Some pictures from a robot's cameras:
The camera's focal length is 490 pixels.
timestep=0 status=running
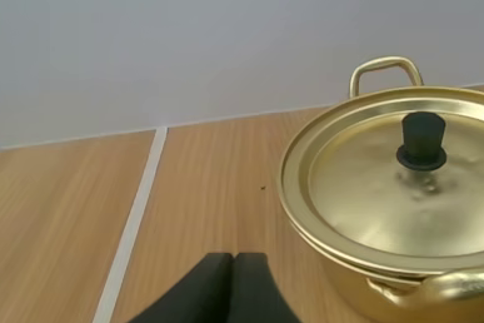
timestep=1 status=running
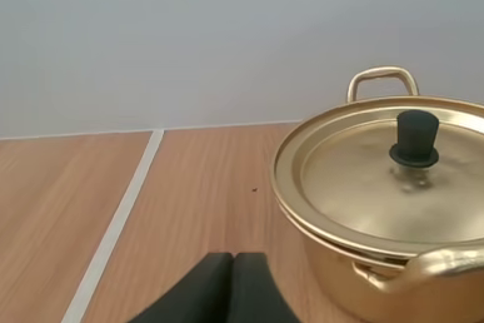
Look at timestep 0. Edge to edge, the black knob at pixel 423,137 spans 21 mm.
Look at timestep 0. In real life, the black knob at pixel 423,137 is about 32 mm long.
